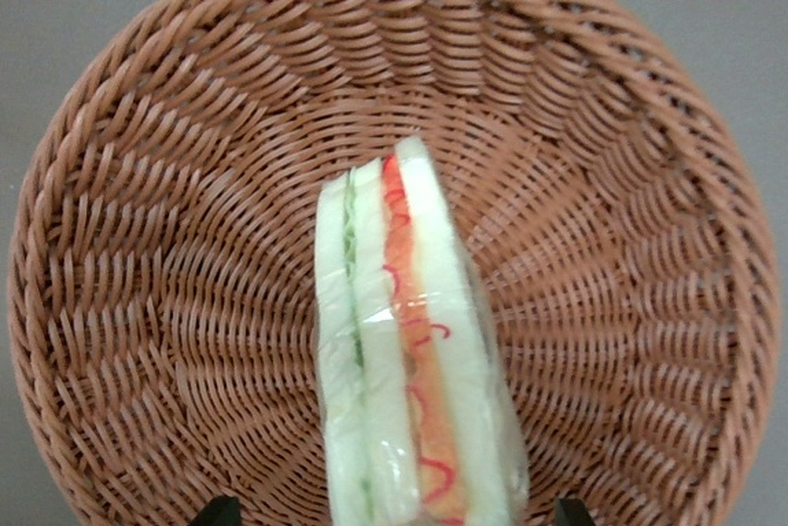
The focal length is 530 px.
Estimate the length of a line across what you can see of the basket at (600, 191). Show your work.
Actual size: about 28.8 cm
Edge pixels: (11, 328), (777, 328)
Apparent size = 777 - 11 = 766 px
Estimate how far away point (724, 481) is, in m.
0.201
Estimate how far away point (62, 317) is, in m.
0.215
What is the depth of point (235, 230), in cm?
23.5
